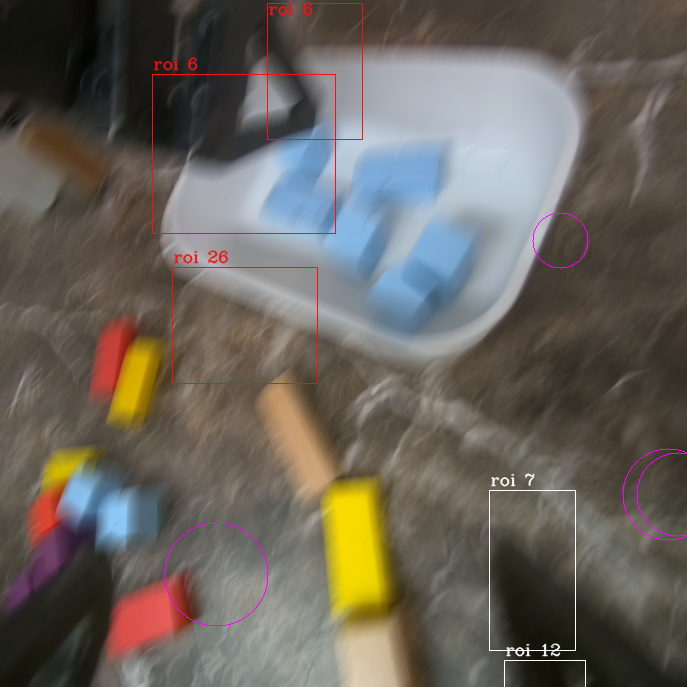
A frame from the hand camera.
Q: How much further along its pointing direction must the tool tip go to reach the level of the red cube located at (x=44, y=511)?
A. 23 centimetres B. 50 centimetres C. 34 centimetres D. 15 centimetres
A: D
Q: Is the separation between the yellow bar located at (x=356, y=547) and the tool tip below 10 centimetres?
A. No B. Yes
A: A
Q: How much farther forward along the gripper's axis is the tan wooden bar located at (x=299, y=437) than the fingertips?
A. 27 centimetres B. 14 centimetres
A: B
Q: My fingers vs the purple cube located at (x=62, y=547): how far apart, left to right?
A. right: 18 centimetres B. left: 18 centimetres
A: B
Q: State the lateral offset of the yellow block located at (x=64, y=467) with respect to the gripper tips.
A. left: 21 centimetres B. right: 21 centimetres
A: A
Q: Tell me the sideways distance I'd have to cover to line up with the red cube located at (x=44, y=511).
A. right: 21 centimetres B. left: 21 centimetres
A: B
